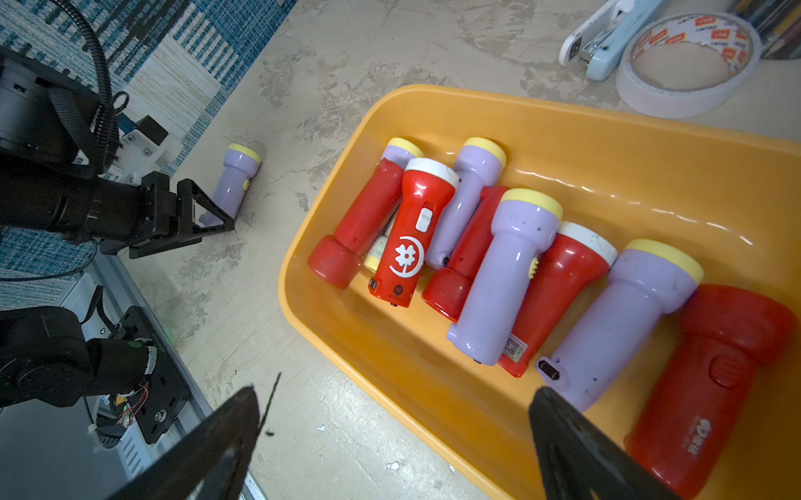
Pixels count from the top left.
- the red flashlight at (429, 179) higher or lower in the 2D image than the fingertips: higher
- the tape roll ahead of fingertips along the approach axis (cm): 24.3
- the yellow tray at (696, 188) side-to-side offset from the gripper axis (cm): right by 22.1
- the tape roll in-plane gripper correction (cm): right by 28.8, then up by 13.7
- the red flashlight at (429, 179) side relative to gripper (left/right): right
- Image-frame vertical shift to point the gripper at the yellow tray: up
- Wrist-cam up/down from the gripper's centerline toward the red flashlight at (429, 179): up
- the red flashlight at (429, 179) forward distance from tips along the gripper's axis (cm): 17.0
